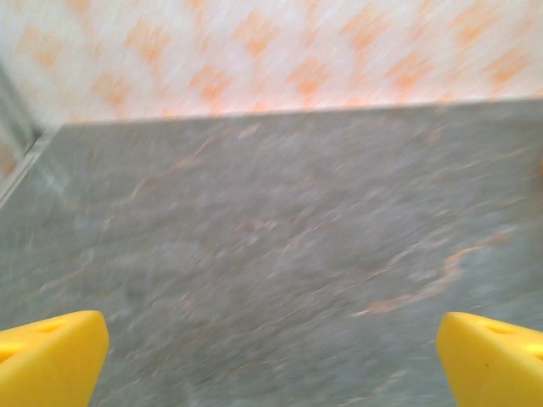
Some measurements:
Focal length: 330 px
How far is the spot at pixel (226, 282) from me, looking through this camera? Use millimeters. approx. 287 millimeters
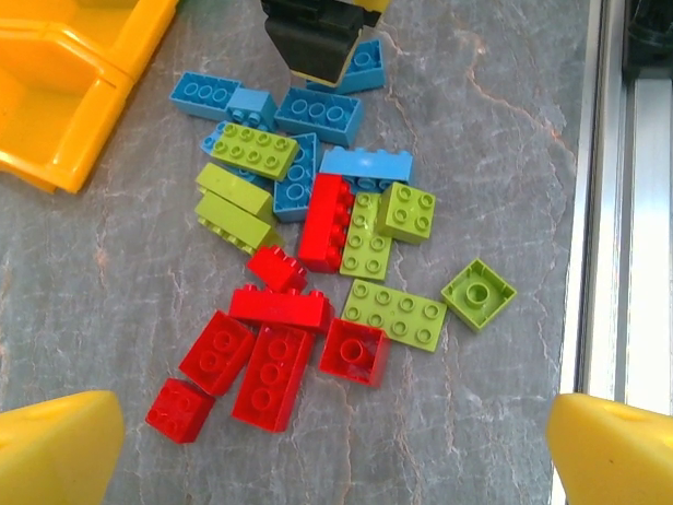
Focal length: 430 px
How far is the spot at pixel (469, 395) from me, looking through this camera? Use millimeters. approx. 261 millimeters
